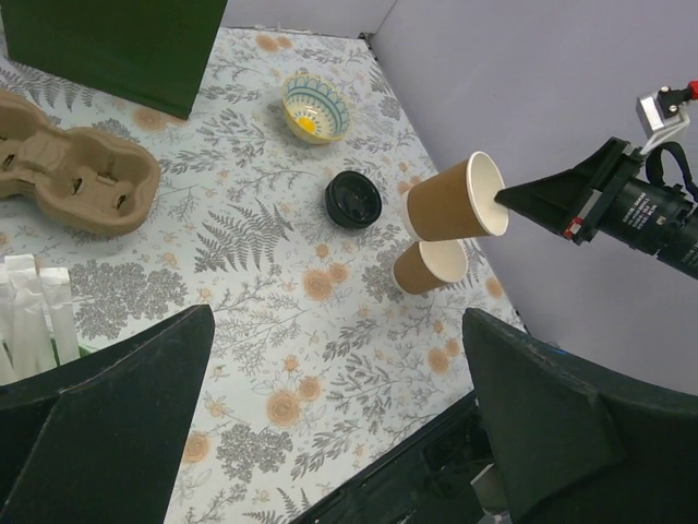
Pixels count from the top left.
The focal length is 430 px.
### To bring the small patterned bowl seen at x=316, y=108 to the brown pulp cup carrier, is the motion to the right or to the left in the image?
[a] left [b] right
[a]

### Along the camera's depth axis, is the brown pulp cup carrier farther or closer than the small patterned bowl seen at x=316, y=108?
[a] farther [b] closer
[b]

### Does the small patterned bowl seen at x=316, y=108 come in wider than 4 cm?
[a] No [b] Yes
[b]

